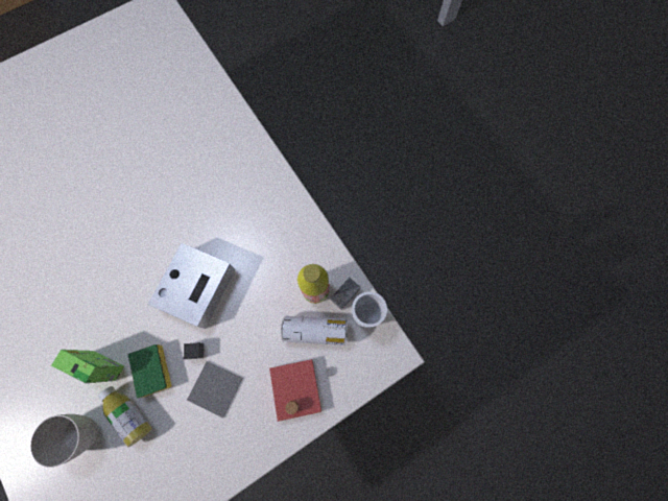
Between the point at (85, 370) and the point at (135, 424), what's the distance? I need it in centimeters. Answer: around 13.9 centimeters
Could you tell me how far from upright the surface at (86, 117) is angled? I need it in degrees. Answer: around 90 deg
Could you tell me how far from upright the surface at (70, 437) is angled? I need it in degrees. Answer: around 89 deg
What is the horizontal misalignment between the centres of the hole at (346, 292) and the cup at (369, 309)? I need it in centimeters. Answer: around 5.9 centimeters
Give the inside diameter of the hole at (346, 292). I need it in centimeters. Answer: around 1.6 centimeters
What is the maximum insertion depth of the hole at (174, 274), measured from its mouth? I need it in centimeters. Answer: around 4.2 centimeters
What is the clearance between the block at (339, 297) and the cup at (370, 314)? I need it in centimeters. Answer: around 1.6 centimeters
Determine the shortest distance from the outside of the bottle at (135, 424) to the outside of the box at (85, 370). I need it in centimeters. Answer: around 1.0 centimeters
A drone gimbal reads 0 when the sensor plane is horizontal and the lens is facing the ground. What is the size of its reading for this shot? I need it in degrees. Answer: around 16 deg
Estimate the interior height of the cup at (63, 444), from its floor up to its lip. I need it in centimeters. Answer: around 7.4 centimeters
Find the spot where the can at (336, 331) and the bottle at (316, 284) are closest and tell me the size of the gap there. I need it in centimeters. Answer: around 3.3 centimeters
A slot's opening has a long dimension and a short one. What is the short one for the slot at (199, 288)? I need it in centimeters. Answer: around 2.1 centimeters
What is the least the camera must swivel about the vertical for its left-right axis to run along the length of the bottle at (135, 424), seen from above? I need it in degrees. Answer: around 46 deg
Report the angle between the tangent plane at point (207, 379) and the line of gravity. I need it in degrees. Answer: around 90 deg
